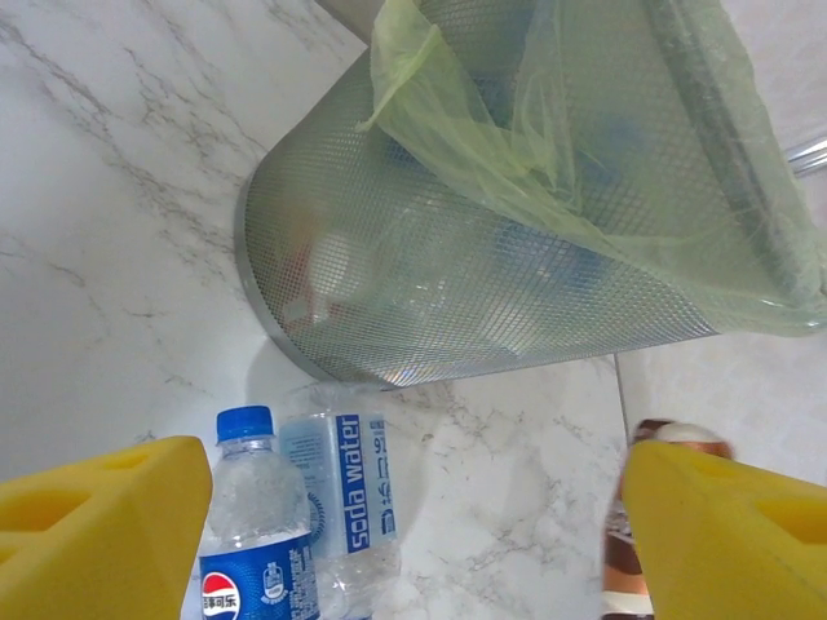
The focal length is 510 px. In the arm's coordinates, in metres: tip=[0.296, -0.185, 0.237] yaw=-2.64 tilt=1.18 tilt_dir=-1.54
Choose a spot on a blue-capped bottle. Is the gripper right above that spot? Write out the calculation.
Blue-capped bottle: at (253, 556)
Going straight down, the gripper lands at: (64, 510)
Offset right in the image ≈ 0.071 m
Offset up in the image ≈ -0.017 m
Image right, in the arm's axes = (cos(yaw), sin(yaw)) = (cos(-2.64), sin(-2.64)) = (-0.877, -0.481)
Image up, in the arm's axes = (-sin(yaw), cos(yaw)) = (0.481, -0.877)
Move = offset right × image right + offset up × image up = 0.071 × (-0.877, -0.481) + (-0.017) × (0.481, -0.877) = (-0.070, -0.019) m
New position = tip + move = (0.296, -0.185) + (-0.070, -0.019) = (0.226, -0.204) m
Distance to move = √((-0.070)² + (-0.019)²) = 0.073 m
Lined up (within 0.02 m)? 0.073 ≥ 0.02, so no
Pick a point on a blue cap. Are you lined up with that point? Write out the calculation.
Blue cap: at (239, 423)
Going straight down, the gripper lands at: (64, 510)
Offset right in the image ≈ 0.063 m
Offset up in the image ≈ 0.048 m
Image right, in the arm's axes = (cos(yaw), sin(yaw)) = (cos(-2.64), sin(-2.64)) = (-0.877, -0.481)
Image up, in the arm's axes = (-sin(yaw), cos(yaw)) = (0.481, -0.877)
Move = offset right × image right + offset up × image up = 0.063 × (-0.877, -0.481) + 0.048 × (0.481, -0.877) = (-0.032, -0.072) m
New position = tip + move = (0.296, -0.185) + (-0.032, -0.072) = (0.264, -0.257) m
Distance to move = √((-0.032)² + (-0.072)²) = 0.079 m
Lined up (within 0.02 m)? 0.079 ≥ 0.02, so no
